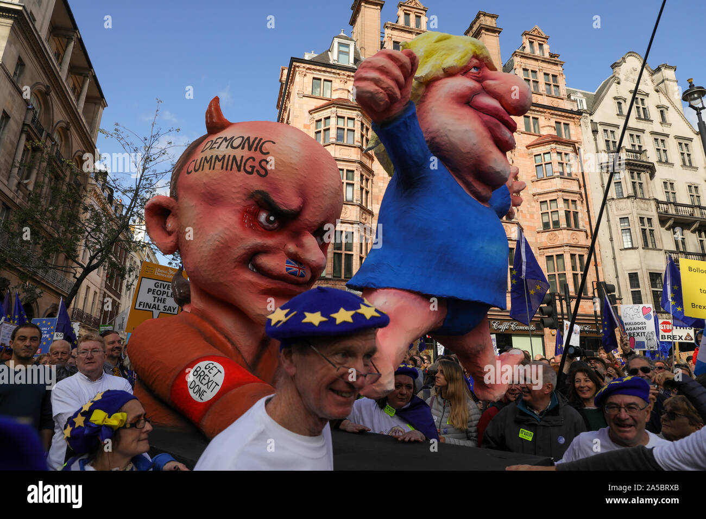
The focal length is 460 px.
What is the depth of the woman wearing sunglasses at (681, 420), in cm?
285.7
